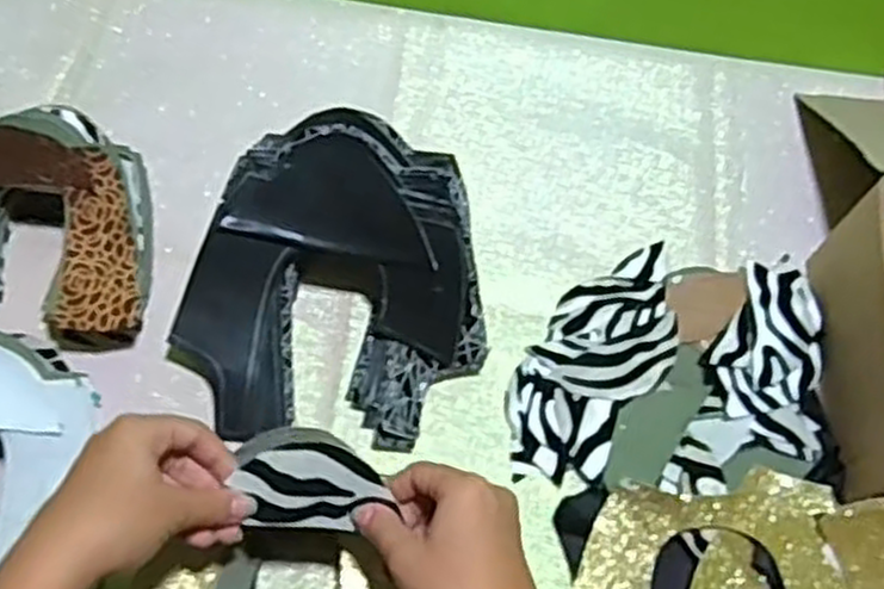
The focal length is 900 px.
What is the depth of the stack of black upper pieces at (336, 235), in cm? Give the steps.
Edge pixels: (372, 115), (374, 447)
Actual size ~ 22.4 cm
Size in the image = sqrt((374 - 372)**2 + (447 - 115)**2) = 332 px
Distance from the camera = focal length * actual size / size in the image = 900 * 22.4 / 332 = 60.7 cm
